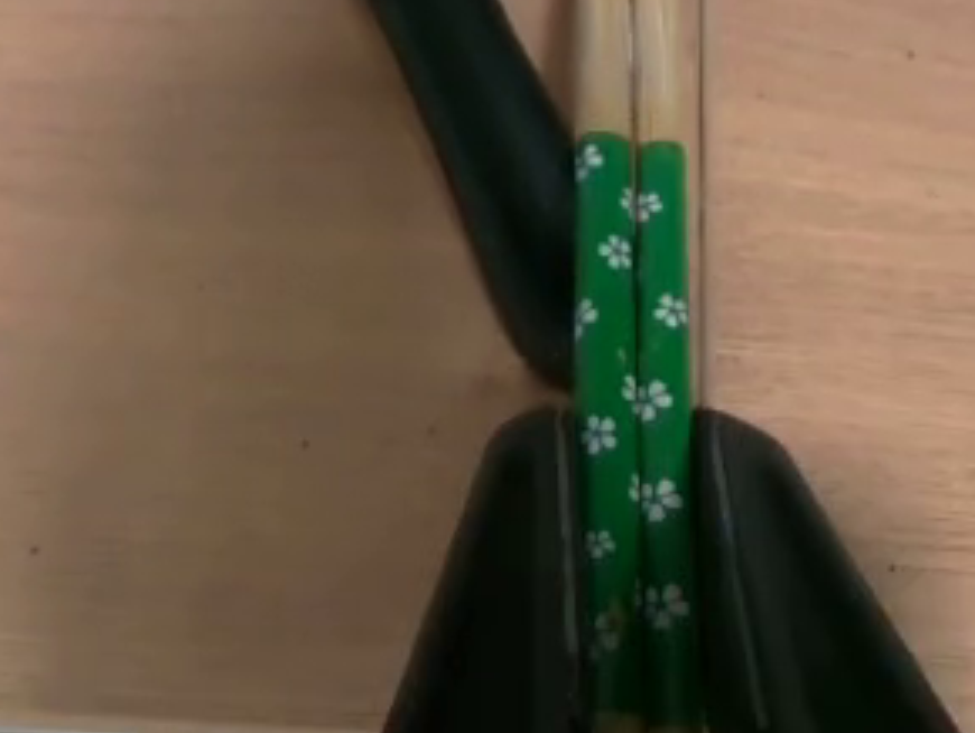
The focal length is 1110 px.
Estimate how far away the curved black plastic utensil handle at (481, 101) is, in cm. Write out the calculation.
True size ≈ 1.9 cm
Edge pixels: (423, 130), (535, 75)
Size in pixels = √((535 - 423)² + (130 - 75)²) = 125 px
Distance = focal length × true size / size in pixels = 1110 × 1.9 / 125 = 16.9 cm
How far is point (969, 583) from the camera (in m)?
0.161
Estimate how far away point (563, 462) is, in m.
0.132
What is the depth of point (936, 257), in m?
0.182
